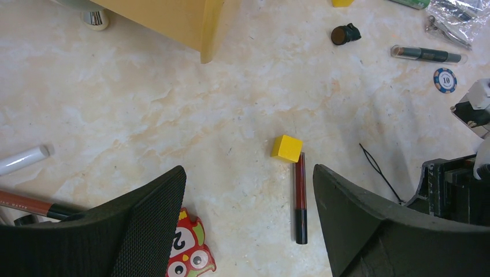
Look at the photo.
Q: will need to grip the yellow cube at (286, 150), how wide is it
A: 30mm
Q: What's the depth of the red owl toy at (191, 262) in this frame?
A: 245mm
